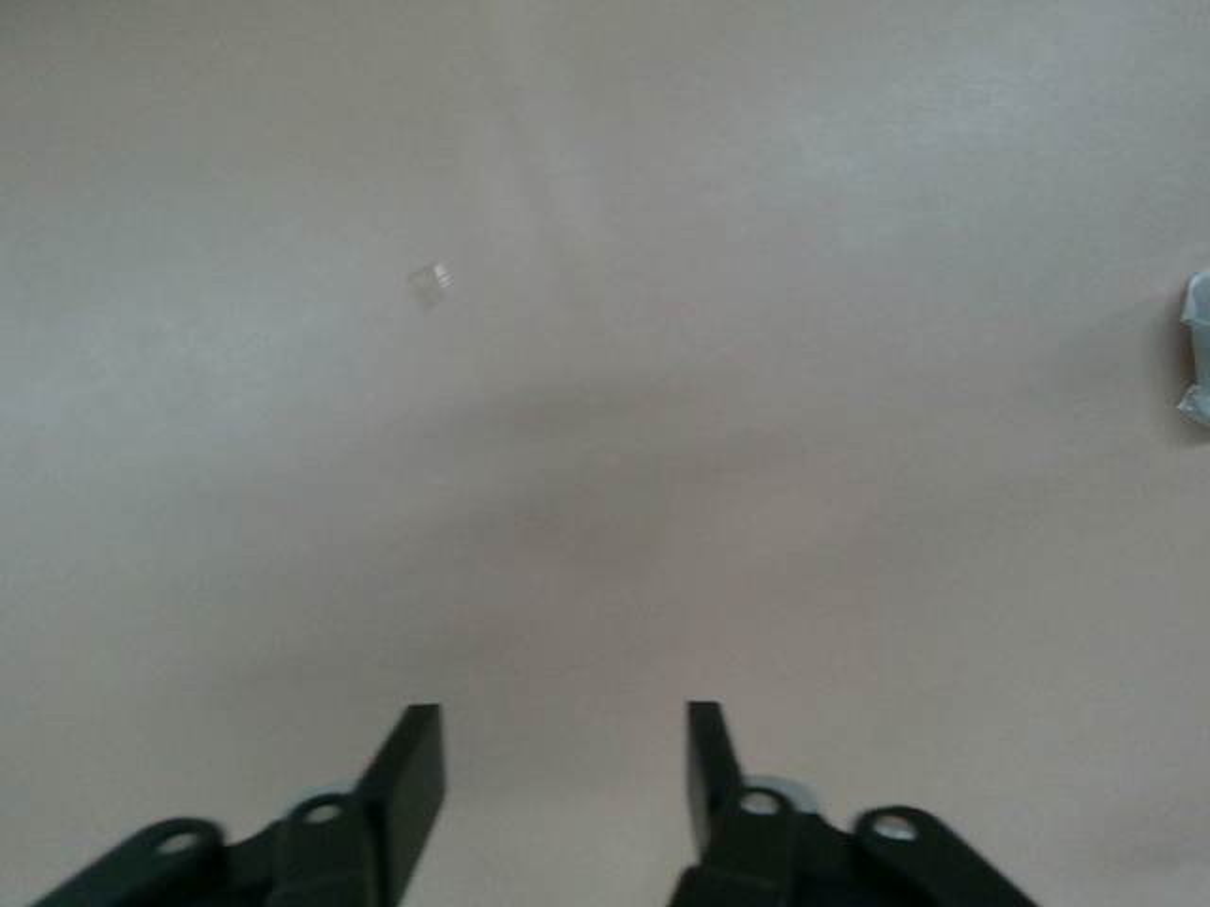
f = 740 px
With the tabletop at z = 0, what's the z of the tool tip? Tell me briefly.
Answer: The tips are 37.1 cm up.
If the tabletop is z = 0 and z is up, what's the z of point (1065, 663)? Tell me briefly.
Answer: Its height is 0.0 cm.
